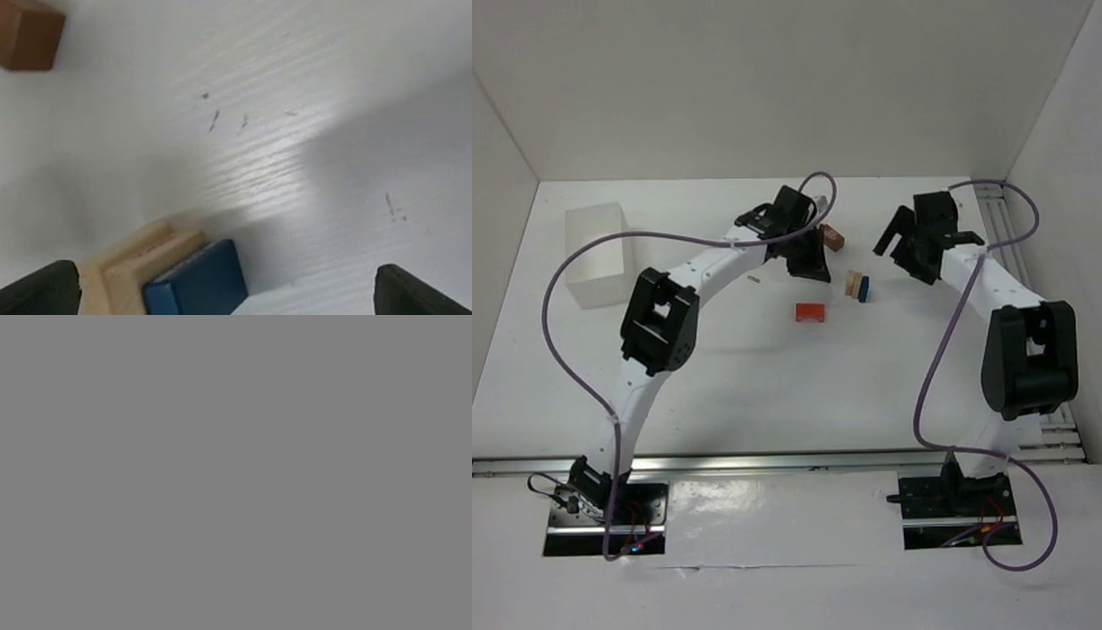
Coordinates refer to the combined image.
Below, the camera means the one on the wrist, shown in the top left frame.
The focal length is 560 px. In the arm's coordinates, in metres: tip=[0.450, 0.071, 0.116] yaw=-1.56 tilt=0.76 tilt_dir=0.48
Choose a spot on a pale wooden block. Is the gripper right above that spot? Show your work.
Pale wooden block: at (122, 280)
Where the gripper would land: (324, 206)
Error right in the picture: about -0.062 m
Error up in the picture: about -0.023 m
Picture right, in the arm's axes = (cos(yaw), sin(yaw)) = (cos(-1.56), sin(-1.56)) = (0.011, -1.000)
Picture up, in the arm's axes = (-sin(yaw), cos(yaw)) = (1.000, 0.011)
Move = error right * picture right + error up * picture up = -0.062 * (0.011, -1.000) + (-0.023) * (1.000, 0.011) = (-0.024, 0.062) m
New position = tip + move = (0.450, 0.071) + (-0.024, 0.062) = (0.426, 0.133) m
Length of the move = sqrt((-0.024)^2 + 0.062^2) = 0.066 m
Lined up (within 0.02 m)? 0.066 >= 0.02, so no
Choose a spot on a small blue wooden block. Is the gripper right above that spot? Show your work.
Small blue wooden block: at (194, 298)
Where the gripper would land: (324, 206)
Error right in the picture: about -0.038 m
Error up in the picture: about -0.032 m
Picture right, in the arm's axes = (cos(yaw), sin(yaw)) = (cos(-1.56), sin(-1.56)) = (0.011, -1.000)
Picture up, in the arm's axes = (-sin(yaw), cos(yaw)) = (1.000, 0.011)
Move = error right * picture right + error up * picture up = -0.038 * (0.011, -1.000) + (-0.032) * (1.000, 0.011) = (-0.032, 0.038) m
New position = tip + move = (0.450, 0.071) + (-0.032, 0.038) = (0.418, 0.109) m
Length of the move = sqrt((-0.032)^2 + 0.038^2) = 0.050 m
Lined up (within 0.02 m)? 0.050 >= 0.02, so no
